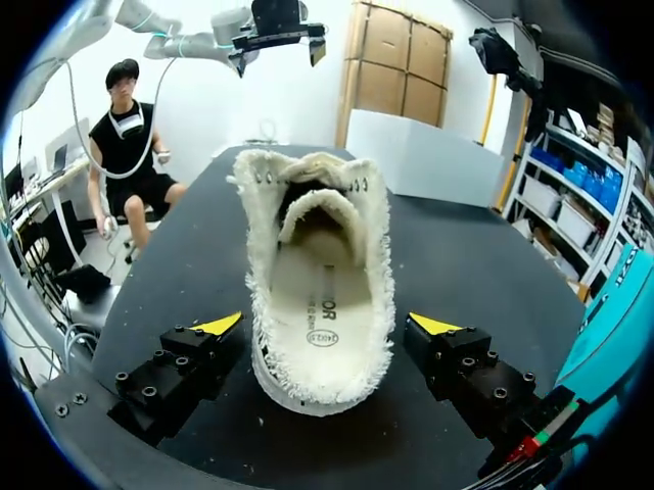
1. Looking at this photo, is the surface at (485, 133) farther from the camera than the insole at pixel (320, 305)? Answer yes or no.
Yes
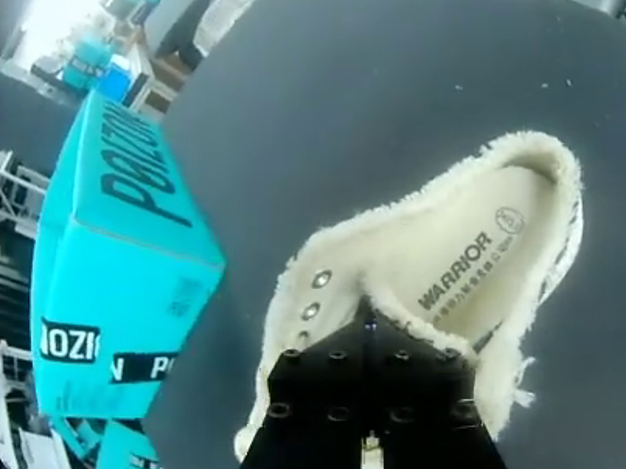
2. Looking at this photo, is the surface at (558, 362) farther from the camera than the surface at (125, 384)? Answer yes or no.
No
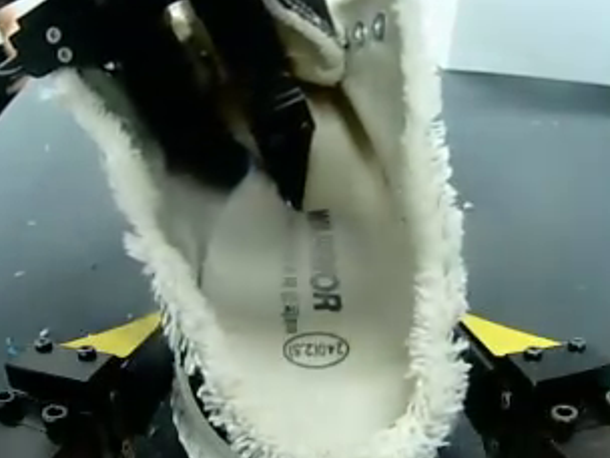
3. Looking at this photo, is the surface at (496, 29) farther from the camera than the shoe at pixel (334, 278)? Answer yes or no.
Yes
